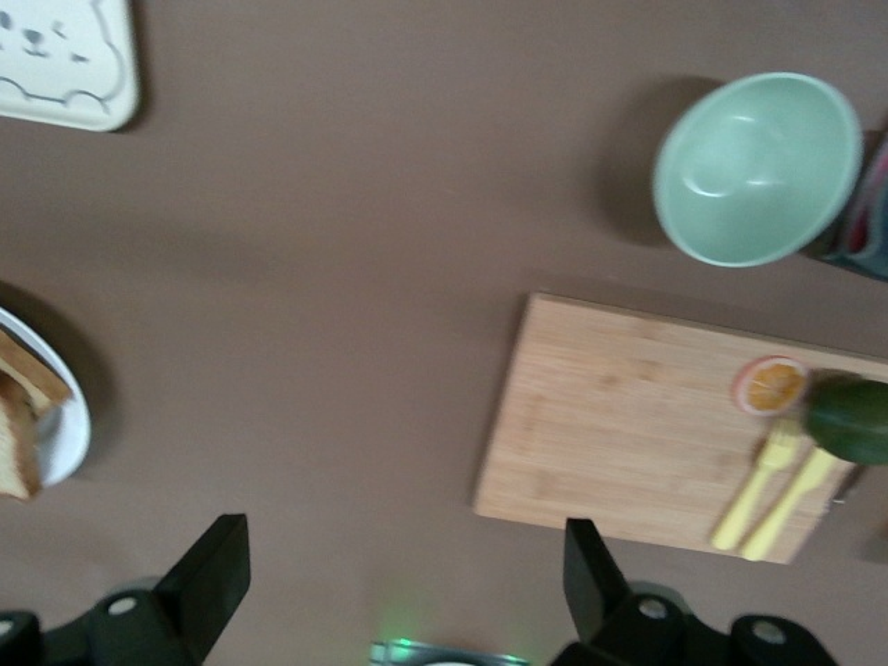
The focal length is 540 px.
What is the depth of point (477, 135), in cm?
38.3
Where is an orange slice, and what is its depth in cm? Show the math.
Pixel: (772, 385)
Endpoints: (733, 385), (806, 385)
Size in the image = 806 - 733 = 73 px
Real size: about 6.0 cm
Distance from the camera = focal length * real size / size in the image = 540 * 6.0 / 73 = 44.4 cm
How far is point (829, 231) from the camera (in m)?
0.398
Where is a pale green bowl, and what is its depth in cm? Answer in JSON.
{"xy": [756, 169], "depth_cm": 36.9}
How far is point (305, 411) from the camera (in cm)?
50.0
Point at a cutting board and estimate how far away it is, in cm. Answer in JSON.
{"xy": [620, 430], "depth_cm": 47.7}
